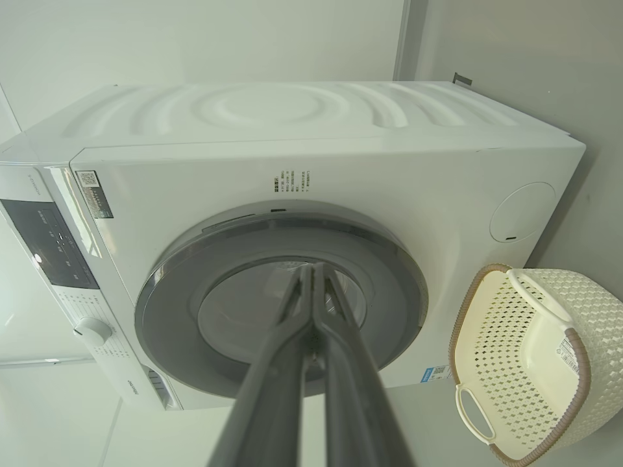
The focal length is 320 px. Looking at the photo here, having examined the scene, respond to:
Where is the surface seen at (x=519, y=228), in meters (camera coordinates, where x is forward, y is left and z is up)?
(0.427, -0.281, 0.007)

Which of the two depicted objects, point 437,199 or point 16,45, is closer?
point 437,199

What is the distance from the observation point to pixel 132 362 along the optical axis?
1.666ft

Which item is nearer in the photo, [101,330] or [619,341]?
[619,341]

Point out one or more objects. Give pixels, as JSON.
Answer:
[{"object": "door", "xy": [176, 312]}]

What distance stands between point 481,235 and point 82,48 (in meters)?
0.976

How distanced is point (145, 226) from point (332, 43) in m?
0.712

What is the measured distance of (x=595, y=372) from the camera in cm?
30.0

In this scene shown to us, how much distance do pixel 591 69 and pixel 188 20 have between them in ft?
2.679

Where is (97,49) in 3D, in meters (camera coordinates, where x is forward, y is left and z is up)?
(0.776, 0.526, 0.453)

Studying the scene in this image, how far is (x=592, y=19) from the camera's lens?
1.154 feet

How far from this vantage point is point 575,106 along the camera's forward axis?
396 mm

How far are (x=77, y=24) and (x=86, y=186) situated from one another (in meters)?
0.688

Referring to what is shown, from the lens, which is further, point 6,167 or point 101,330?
point 101,330

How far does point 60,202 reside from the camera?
345mm

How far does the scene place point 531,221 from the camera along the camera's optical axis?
1.388ft

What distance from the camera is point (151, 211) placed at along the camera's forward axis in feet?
1.169

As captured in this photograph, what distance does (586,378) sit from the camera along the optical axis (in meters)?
0.298
